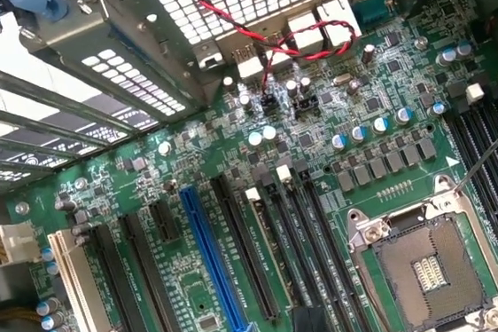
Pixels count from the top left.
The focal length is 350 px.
**Question:** Looking at the open socket, how wide is it?
**Answer:** 50 mm.

**Question:** Say how far the motherboard at (x=372, y=146) is from the open socket at (x=430, y=275).
**Answer:** 84 mm.

